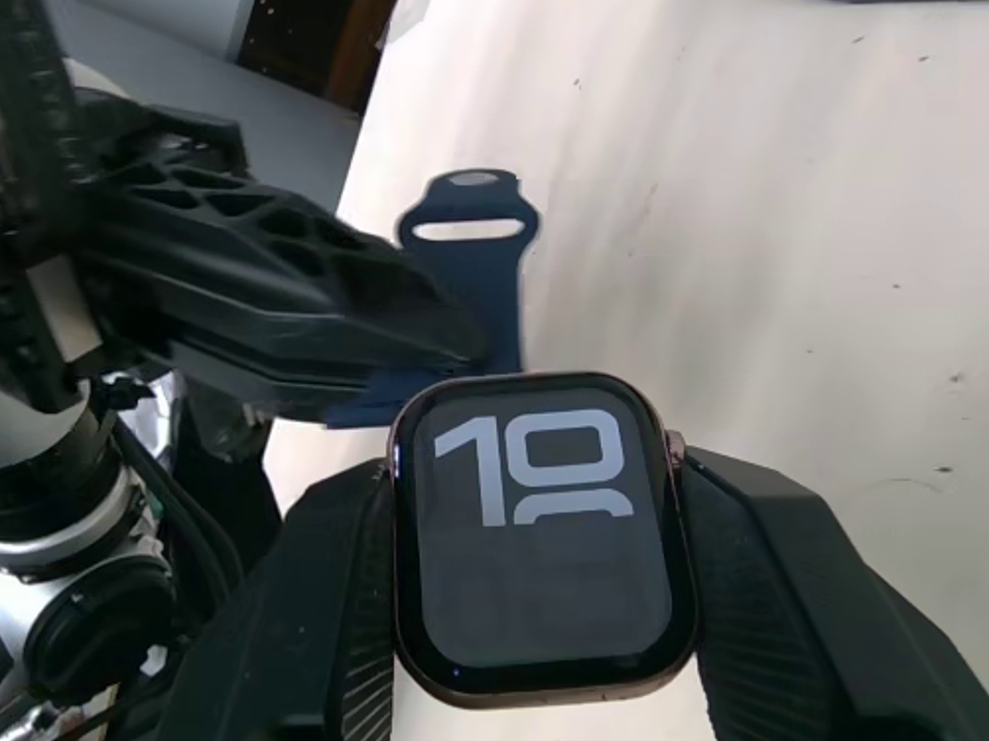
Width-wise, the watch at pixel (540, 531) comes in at 3.3cm.
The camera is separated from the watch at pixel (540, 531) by 8.8cm.
